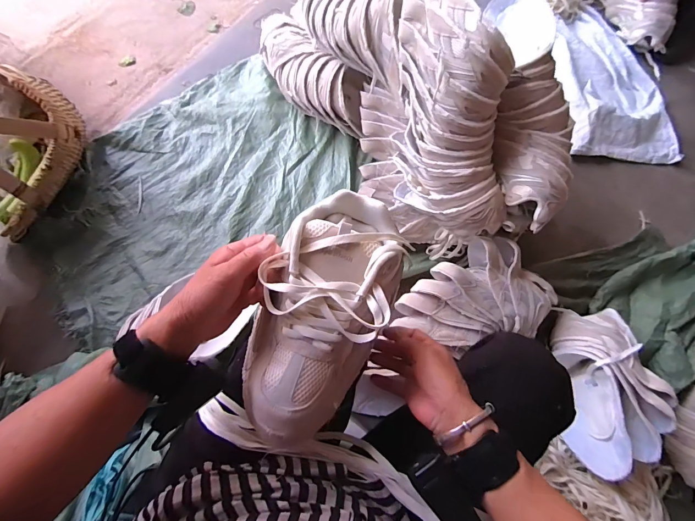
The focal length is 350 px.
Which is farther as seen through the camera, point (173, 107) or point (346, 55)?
point (173, 107)

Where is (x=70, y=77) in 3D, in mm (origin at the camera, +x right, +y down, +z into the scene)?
(-797, -527, 1004)

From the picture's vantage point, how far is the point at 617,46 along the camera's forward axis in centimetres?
118.9

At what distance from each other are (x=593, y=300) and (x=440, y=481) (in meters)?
0.774

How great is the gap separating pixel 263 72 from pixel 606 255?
1.092 metres

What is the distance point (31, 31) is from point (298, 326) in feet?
4.740

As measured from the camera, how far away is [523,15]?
2.407 feet

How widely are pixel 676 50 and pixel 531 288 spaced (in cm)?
129.6

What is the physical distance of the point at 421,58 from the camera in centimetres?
61.4

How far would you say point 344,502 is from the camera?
0.337 metres

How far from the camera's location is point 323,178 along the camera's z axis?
929 mm

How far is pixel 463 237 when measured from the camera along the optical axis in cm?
73.2

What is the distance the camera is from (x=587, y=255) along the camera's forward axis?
91.4cm

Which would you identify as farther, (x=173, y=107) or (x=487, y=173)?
(x=173, y=107)

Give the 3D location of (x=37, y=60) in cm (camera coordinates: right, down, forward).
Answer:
(-91.1, -58.9, 102.5)

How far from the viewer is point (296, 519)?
0.996 ft

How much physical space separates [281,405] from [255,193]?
0.683m

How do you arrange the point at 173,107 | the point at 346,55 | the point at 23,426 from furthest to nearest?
the point at 173,107, the point at 346,55, the point at 23,426

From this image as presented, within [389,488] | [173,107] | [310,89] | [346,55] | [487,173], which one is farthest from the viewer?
[173,107]

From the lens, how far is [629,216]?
1.021 m

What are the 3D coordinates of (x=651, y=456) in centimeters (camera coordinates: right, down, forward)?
(54.4, 35.1, 62.3)

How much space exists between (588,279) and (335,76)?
81.5 cm

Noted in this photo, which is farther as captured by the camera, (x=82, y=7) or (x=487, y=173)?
(x=82, y=7)
